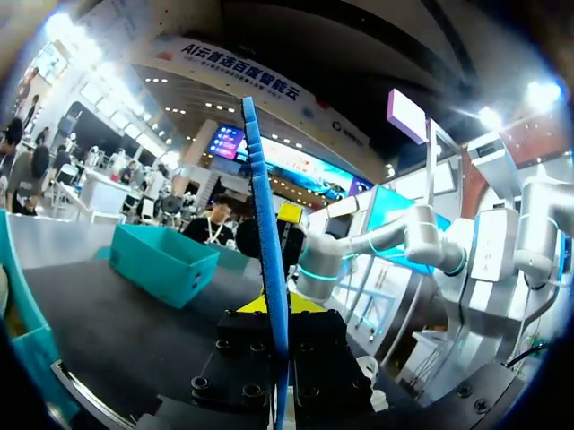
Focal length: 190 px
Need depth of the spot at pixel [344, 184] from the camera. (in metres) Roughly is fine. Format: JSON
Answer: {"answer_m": 6.7}
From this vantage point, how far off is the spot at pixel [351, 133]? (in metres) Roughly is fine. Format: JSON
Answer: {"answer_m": 5.3}
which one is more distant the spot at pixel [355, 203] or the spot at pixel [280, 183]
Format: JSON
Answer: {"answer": "spot at pixel [280, 183]"}
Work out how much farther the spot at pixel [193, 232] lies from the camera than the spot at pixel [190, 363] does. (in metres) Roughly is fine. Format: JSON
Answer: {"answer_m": 1.4}
